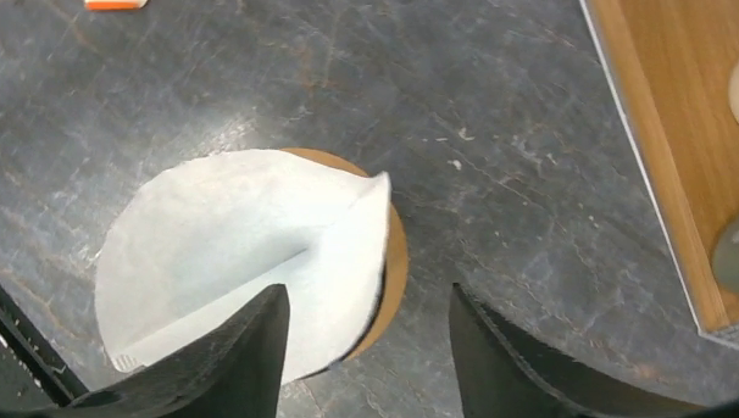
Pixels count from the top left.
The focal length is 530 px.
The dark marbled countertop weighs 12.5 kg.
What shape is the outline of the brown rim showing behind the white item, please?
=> Round
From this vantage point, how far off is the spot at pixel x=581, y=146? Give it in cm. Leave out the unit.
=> 42.3
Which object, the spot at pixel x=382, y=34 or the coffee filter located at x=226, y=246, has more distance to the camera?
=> spot at pixel x=382, y=34
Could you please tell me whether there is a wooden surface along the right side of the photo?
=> Yes, there is.
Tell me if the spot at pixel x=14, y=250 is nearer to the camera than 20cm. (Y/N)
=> N
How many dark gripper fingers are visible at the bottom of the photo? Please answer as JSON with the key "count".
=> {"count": 2}
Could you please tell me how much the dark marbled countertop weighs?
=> 12.5 kg
